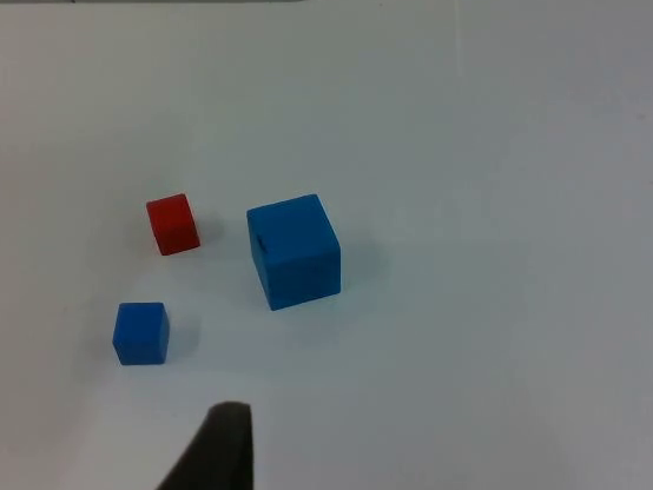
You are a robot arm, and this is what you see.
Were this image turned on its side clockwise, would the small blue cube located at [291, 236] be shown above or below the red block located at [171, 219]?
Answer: below
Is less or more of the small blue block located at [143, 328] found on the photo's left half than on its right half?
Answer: more
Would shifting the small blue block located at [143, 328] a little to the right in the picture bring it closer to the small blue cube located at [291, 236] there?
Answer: yes
